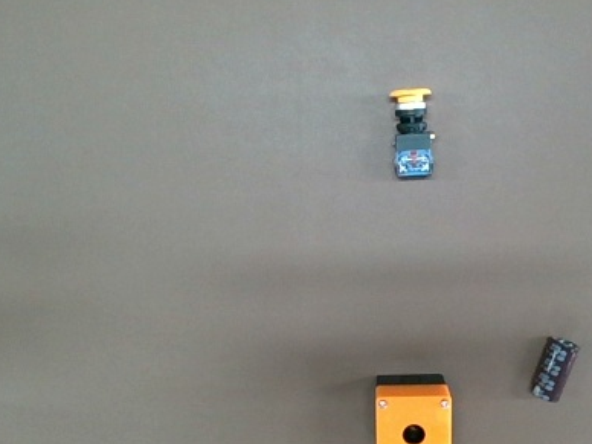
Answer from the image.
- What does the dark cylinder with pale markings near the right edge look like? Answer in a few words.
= An electrolytic capacitor
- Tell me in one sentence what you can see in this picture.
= A push-button switch with an orange top, a dark cylindrical component and part of an orange and black box with a round hole lie on a plain grey-brown surface.
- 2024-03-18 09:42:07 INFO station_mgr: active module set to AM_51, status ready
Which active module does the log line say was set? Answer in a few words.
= AM_51
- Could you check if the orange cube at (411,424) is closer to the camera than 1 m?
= Yes.
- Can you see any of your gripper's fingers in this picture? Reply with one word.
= No
